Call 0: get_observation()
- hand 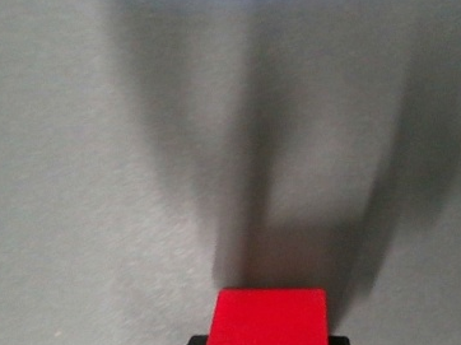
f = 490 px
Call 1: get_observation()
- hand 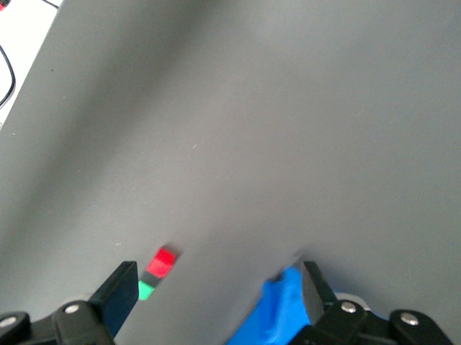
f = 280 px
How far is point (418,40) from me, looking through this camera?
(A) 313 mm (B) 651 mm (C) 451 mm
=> C
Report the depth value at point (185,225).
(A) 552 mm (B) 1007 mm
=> A
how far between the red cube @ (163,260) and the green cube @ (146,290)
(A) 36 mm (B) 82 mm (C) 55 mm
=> B
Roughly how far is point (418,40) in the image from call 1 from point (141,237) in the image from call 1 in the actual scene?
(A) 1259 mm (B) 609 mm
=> B
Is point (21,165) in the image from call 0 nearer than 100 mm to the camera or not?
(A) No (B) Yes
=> A
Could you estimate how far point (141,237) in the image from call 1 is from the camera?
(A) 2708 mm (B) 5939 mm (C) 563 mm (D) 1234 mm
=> C
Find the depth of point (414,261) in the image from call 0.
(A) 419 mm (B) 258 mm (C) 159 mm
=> C
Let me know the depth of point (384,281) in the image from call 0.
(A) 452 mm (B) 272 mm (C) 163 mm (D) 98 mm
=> C
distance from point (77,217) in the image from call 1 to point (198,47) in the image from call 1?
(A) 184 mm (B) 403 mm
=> B
